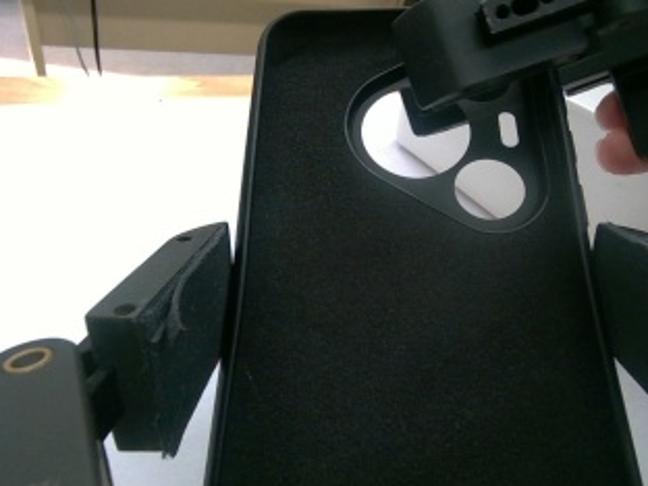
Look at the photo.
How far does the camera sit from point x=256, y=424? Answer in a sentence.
In camera coordinates, point x=256, y=424 has a depth of 7.9 centimeters.
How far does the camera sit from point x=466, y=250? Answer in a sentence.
In camera coordinates, point x=466, y=250 has a depth of 9.2 centimeters.
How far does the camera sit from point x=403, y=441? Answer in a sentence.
In camera coordinates, point x=403, y=441 has a depth of 7.7 centimeters.
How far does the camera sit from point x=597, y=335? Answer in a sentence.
In camera coordinates, point x=597, y=335 has a depth of 8.1 centimeters.
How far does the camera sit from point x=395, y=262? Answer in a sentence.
In camera coordinates, point x=395, y=262 has a depth of 9.2 centimeters.
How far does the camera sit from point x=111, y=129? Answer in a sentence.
In camera coordinates, point x=111, y=129 has a depth of 31.6 centimeters.
